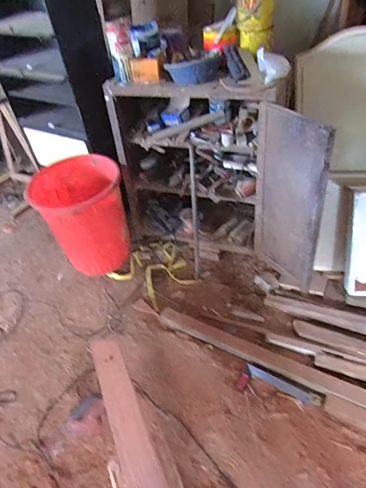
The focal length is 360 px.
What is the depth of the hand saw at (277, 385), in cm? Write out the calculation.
Endpoints: (239, 379), (323, 398)
Actual size ≈ 36.8 cm
Apparent size = √((323 − 239)² + (398 − 379)²) = 86 px
Depth = focal length × actual size ÷ apparent size = 360 × 36.8 ÷ 86 = 154.0 cm
